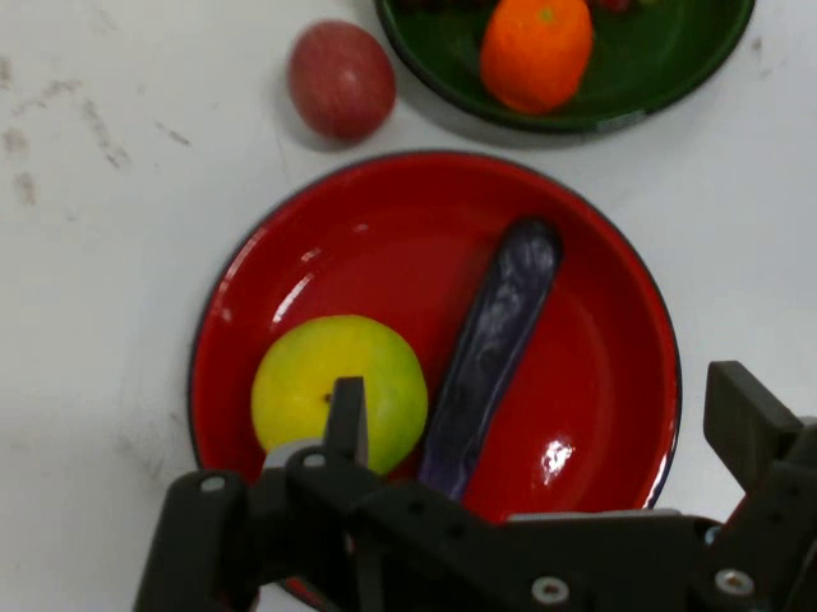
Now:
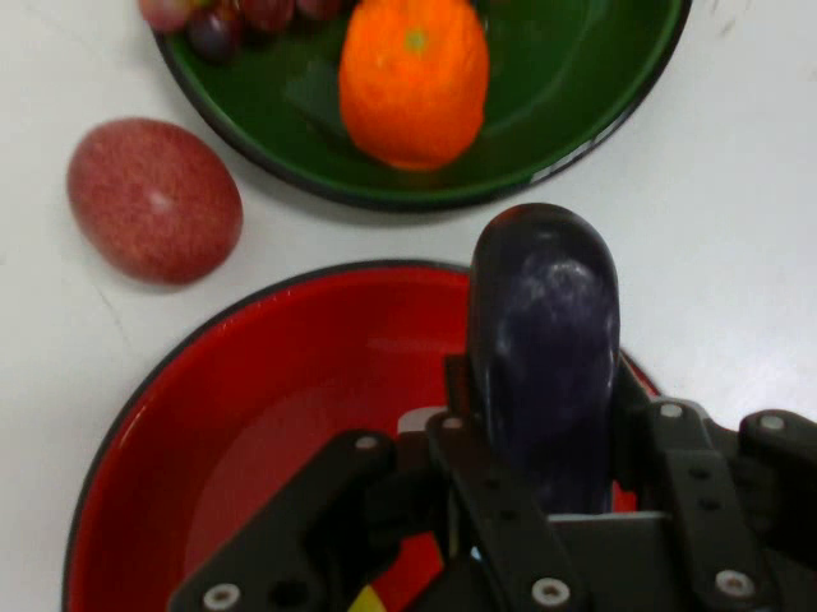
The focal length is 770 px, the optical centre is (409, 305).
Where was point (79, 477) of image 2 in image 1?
[229, 258]
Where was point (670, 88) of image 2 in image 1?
[715, 104]
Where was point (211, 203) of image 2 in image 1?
[381, 85]
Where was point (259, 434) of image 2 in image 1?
[362, 260]
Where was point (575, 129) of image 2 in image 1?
[639, 106]
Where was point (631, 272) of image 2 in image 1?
[654, 219]
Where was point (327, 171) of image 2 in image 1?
[461, 92]
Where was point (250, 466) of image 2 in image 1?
[349, 280]
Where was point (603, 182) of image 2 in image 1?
[650, 154]
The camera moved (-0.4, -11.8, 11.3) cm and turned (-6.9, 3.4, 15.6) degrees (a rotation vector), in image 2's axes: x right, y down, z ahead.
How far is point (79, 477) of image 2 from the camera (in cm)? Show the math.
Same point in image 1: (229, 258)
Lens distortion: small
With the camera's turn undone = (229, 258) rotated by (6.9, -3.4, -15.6) degrees = (159, 222)
Shift in y = 222 - 477 = -255 px
Pixels from centre = 222 - 305 = -83 px
Depth = (focal length * move down - pixels from centre * move ahead) / shift = (770 * (-11.8) - (-83) * 11.3) / (-255) = (-9086 - (-937.9)) / (-255) = -8148.1 / (-255) = 32.0 cm
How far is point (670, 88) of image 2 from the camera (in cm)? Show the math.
Same point in image 1: (715, 104)
Lens distortion: small
With the camera's turn undone = (715, 104) rotated by (6.9, -3.4, -15.6) degrees = (597, -65)
Shift in y = -65 - 88 = -153 px
Pixels from centre = -65 - 305 = -370 px
Depth = (focal length * move down - pixels from centre * move ahead) / shift = (770 * (-11.8) - (-370) * 11.3) / (-153) = (-9086 - (-4181)) / (-153) = -4905 / (-153) = 32.1 cm
